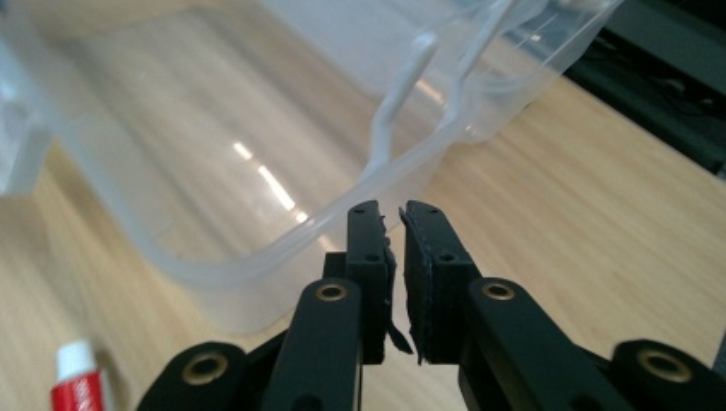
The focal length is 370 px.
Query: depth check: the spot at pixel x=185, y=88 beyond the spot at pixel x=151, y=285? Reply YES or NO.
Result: YES
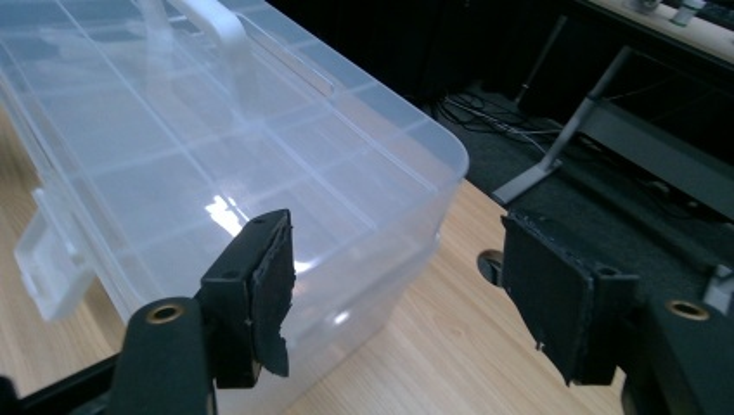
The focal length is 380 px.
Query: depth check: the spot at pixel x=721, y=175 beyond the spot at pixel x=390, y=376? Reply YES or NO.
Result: YES
